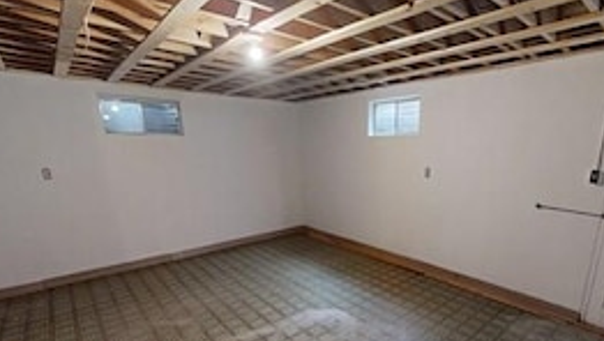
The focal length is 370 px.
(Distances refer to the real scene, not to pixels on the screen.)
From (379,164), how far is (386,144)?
0.27 m

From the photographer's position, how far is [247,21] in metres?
2.58

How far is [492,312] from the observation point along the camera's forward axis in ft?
9.56

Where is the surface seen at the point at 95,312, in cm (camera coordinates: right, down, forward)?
(-179, 143, 374)

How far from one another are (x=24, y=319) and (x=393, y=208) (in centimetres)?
377

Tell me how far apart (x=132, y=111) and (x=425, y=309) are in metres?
3.96

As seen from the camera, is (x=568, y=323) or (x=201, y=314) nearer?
(x=568, y=323)

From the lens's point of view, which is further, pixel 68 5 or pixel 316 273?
pixel 316 273

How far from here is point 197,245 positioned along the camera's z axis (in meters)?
5.20

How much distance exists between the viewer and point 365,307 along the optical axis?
10.7 feet

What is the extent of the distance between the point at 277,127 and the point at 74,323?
11.1 ft

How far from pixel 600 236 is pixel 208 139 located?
177 inches

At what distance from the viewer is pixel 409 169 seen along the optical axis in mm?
4171

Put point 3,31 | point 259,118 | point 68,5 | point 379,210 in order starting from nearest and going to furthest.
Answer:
point 68,5
point 3,31
point 379,210
point 259,118

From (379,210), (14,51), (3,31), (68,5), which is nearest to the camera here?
(68,5)

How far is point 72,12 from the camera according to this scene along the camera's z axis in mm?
2437

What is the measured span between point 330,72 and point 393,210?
1706 millimetres

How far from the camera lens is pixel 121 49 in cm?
355

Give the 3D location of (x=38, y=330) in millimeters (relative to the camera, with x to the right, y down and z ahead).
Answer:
(-2119, 1465, 3475)

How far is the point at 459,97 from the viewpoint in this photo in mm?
3629

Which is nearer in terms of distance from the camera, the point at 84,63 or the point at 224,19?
the point at 224,19

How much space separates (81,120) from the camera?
4.67 meters

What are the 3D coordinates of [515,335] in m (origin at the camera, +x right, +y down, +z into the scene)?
(1.80, 1.37, 2.53)
